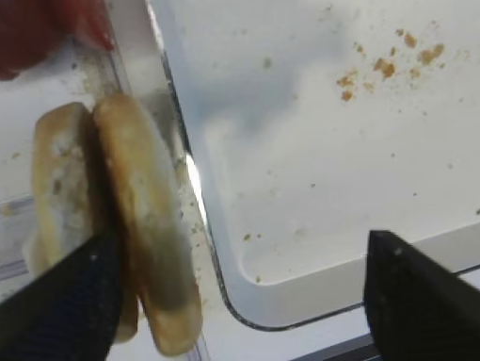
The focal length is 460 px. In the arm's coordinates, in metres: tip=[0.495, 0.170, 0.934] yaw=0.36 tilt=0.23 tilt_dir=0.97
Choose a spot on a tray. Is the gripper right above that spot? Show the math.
Tray: at (315, 294)
Spot straight below the gripper: (199, 166)
Gap right in the picture ≈ 0.057 m
Gap up in the picture ≈ -0.070 m
Picture right, in the arm's axes = (cos(yaw), sin(yaw)) = (cos(0.36), sin(0.36)) = (0.936, 0.352)
Picture up, in the arm's axes = (-sin(yaw), cos(yaw)) = (-0.352, 0.936)
Move = gap right × picture right + gap up × picture up = 0.057 × (0.936, 0.352) + (-0.070) × (-0.352, 0.936) = (0.078, -0.045) m
New position = tip + move = (0.495, 0.170) + (0.078, -0.045) = (0.573, 0.125) m
Distance to move = √(0.078² + (-0.045)²) = 0.090 m
Lined up (within 0.02 m)? 0.090 ≥ 0.02, so no
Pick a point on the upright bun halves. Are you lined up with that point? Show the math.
Upright bun halves: at (141, 219)
Spot straight below the gripper: (199, 166)
Gap right in the picture ≈ -0.026 m
Gap up in the picture ≈ 0.011 m (as if seen from straight overhead; perspective puts the point's pixel below the landing spot)
Picture right, in the arm's axes = (cos(yaw), sin(yaw)) = (cos(0.36), sin(0.36)) = (0.936, 0.352)
Picture up, in the arm's axes = (-sin(yaw), cos(yaw)) = (-0.352, 0.936)
Move = gap right × picture right + gap up × picture up = -0.026 × (0.936, 0.352) + 0.011 × (-0.352, 0.936) = (-0.028, 0.001) m
New position = tip + move = (0.495, 0.170) + (-0.028, 0.001) = (0.467, 0.171) m
Distance to move = √((-0.028)² + 0.001²) = 0.028 m
Lined up (within 0.02 m)? 0.028 ≥ 0.02, so no
